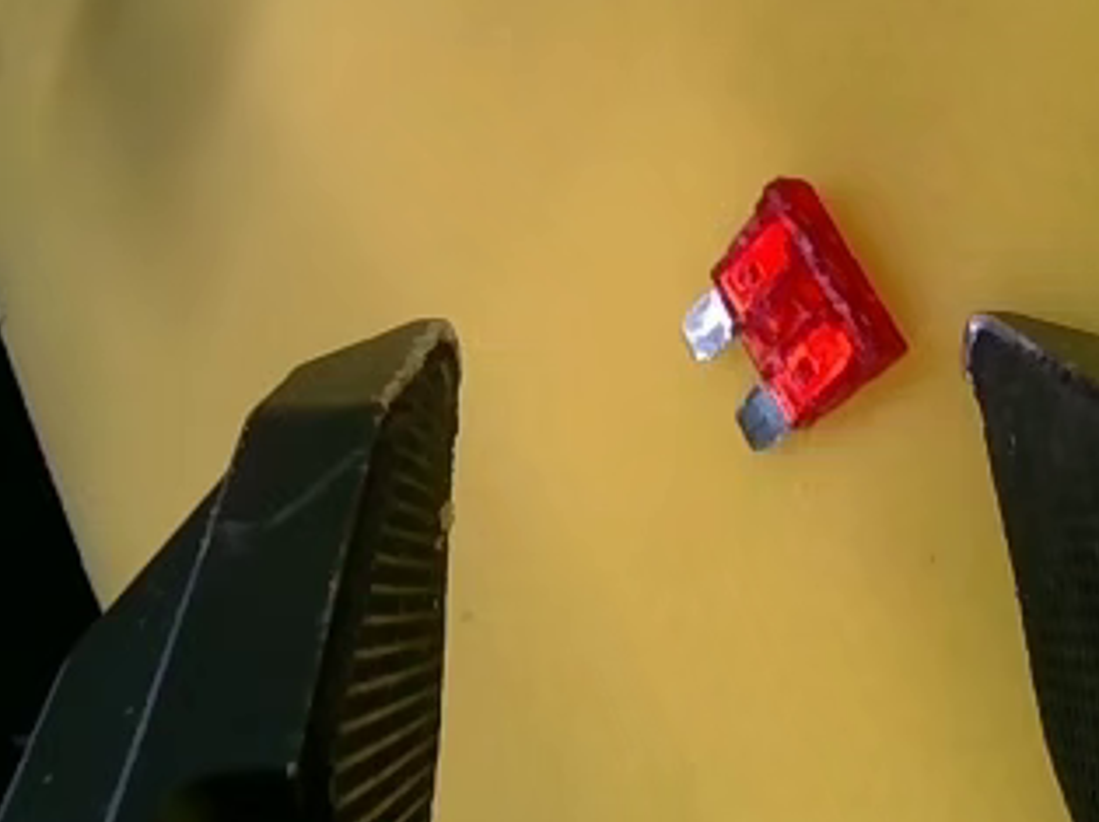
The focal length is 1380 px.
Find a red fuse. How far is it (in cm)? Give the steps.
Pixel: (792, 295)
Endpoints: (736, 242), (835, 403)
Apparent span = √((835 - 736)² + (403 - 242)²) = 189 px
Actual span ≈ 1.7 cm
Distance from the camera = focal length · actual span / apparent span = 1380 · 1.7 / 189 = 12.4 cm
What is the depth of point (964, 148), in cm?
10.8
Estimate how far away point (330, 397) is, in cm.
8.0
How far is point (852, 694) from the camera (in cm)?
11.2
